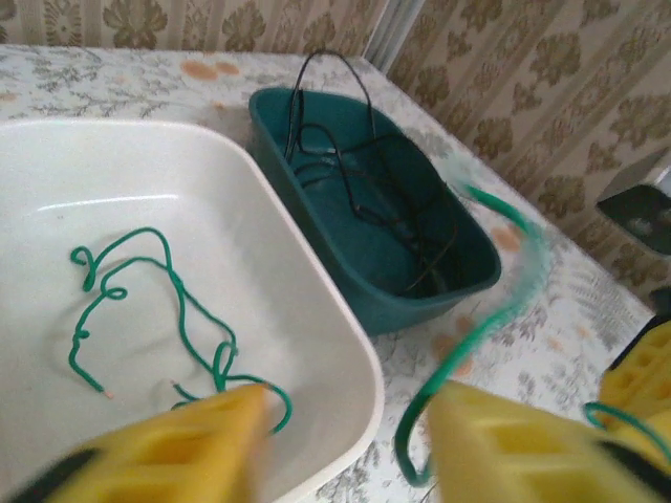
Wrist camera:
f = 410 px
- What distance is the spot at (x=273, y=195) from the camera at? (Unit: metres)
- 0.271 metres
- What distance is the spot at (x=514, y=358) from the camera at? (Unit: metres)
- 0.365 metres
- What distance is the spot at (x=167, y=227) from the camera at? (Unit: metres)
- 0.296 metres
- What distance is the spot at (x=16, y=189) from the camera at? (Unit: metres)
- 0.239 metres
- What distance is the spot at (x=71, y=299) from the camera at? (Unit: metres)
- 0.237 metres
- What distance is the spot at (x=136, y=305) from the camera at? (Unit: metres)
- 0.251 metres
